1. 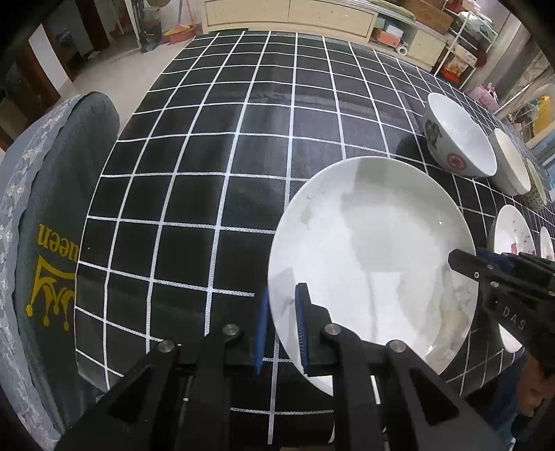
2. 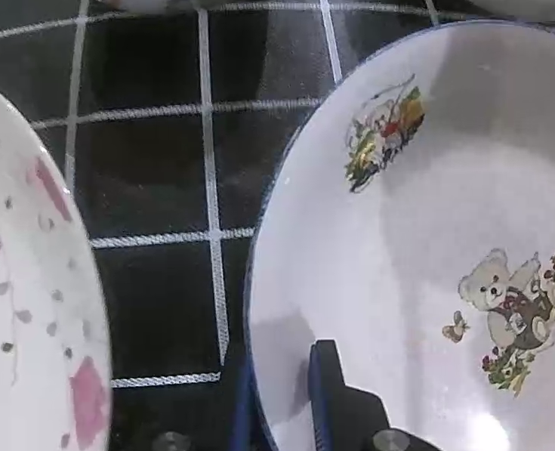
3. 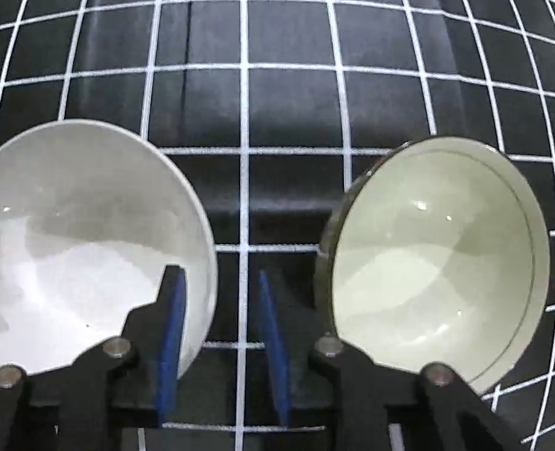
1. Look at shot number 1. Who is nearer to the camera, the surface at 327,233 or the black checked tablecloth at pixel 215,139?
surface at 327,233
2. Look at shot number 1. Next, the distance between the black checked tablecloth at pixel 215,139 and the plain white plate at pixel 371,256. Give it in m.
0.172
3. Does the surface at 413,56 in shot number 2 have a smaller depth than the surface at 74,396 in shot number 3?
no
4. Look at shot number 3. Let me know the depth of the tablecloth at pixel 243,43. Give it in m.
0.193
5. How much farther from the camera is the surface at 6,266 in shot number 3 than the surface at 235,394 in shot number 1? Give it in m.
0.031
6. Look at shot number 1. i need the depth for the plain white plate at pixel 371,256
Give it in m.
0.152
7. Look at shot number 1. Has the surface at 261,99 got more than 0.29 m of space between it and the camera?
no
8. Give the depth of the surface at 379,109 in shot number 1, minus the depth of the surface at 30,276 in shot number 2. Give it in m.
0.087
